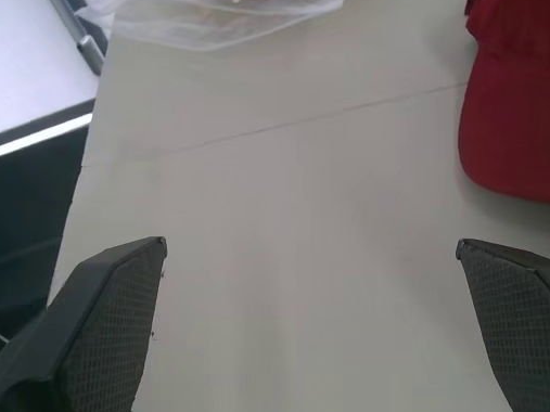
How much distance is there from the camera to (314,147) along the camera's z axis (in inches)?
12.38

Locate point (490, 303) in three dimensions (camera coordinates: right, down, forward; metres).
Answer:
(0.045, 0.020, 0.088)

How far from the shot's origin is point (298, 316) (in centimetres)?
23.2

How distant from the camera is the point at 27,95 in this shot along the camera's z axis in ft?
2.808

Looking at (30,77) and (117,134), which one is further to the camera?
(30,77)

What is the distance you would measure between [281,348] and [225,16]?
324 mm

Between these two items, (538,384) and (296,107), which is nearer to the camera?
(538,384)

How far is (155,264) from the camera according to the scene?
9.5cm

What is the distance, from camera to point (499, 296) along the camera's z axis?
0.276 feet

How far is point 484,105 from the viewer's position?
0.273m

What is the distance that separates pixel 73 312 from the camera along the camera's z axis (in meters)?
0.062

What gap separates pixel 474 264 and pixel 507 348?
0.020 m

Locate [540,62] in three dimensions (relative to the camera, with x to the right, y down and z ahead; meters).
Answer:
(0.166, -0.090, 0.268)

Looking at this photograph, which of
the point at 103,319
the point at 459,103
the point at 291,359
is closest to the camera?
the point at 103,319

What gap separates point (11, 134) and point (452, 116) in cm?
83.0

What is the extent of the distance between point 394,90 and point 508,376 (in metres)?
0.286

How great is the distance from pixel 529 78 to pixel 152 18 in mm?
354

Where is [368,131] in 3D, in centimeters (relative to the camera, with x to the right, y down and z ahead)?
(6.8, -5.4, 31.3)

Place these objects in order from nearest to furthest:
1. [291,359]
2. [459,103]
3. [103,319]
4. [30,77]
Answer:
[103,319] → [291,359] → [459,103] → [30,77]

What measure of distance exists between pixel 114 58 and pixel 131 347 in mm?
453

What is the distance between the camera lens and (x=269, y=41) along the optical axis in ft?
1.370

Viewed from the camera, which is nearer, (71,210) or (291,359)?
(291,359)

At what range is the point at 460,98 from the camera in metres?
0.315
